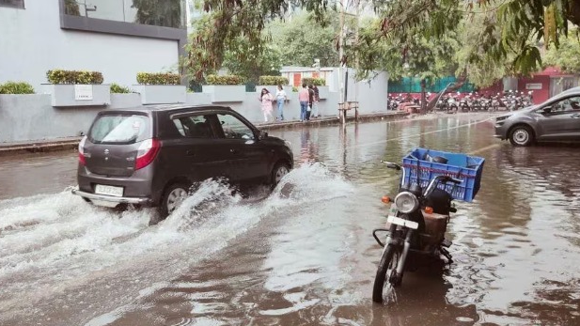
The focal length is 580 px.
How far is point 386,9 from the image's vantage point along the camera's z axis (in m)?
11.6

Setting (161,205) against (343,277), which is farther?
(161,205)

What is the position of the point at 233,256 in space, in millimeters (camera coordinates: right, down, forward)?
(-592, 976, 6078)

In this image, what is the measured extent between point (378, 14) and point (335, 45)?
3.60m

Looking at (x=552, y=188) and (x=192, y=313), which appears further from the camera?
(x=552, y=188)

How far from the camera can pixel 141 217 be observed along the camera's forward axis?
7.33 metres

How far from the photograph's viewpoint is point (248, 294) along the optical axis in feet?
16.3

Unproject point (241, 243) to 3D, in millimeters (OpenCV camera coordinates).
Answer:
(-551, 912, 6537)

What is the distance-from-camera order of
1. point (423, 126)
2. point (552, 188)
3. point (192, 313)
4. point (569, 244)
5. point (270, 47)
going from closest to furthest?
point (192, 313)
point (569, 244)
point (552, 188)
point (423, 126)
point (270, 47)

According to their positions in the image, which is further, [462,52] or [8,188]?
[462,52]

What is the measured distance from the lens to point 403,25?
9.62 metres

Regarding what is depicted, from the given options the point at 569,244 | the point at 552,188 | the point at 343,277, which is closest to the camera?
the point at 343,277

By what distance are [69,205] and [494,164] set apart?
344 inches

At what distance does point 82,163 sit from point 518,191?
6.72m

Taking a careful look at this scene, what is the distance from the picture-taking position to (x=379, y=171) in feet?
38.6

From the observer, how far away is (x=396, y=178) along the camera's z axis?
35.3 feet

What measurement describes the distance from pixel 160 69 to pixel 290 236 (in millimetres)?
19960

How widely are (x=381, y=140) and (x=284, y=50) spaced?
28.1m

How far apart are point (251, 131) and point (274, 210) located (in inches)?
59.4

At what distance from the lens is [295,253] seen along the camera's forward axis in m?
6.14

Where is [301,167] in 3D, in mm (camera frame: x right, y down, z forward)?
(225, 95, 11667)

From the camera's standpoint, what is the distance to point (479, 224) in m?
7.35

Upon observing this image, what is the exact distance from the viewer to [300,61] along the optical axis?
149 feet
